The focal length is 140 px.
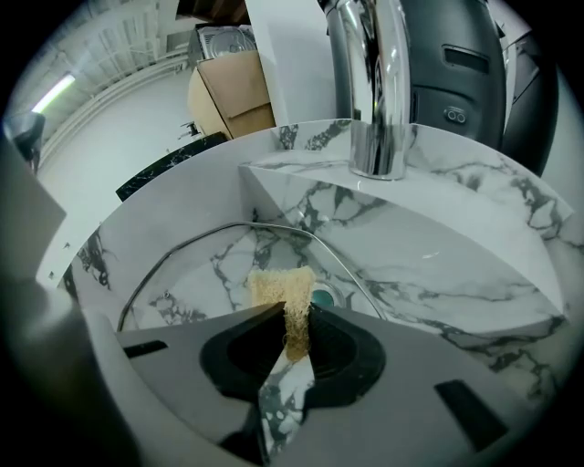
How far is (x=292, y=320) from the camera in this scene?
95 millimetres

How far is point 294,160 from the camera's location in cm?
15.7

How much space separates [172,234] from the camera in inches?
7.02

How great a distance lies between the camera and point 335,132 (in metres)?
0.137

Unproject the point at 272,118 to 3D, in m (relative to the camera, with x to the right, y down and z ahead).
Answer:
(-0.093, -0.517, 0.497)

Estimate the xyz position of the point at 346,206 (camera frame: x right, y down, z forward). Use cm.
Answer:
(3.9, -2.1, 9.7)

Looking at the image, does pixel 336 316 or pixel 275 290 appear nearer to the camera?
pixel 336 316

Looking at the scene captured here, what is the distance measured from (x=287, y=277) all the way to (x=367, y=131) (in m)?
0.125

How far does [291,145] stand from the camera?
0.659 ft

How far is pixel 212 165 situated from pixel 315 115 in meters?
0.594

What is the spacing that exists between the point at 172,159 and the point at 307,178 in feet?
2.050

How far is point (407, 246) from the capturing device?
74mm

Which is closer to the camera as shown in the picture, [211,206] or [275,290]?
[275,290]

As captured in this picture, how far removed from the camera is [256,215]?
0.277 m

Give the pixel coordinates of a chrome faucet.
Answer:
(371, 83)

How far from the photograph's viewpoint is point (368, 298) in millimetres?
145

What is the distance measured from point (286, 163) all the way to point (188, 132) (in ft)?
3.510

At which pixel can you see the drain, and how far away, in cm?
(322,296), 16.3 cm

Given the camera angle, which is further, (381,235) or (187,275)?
(187,275)
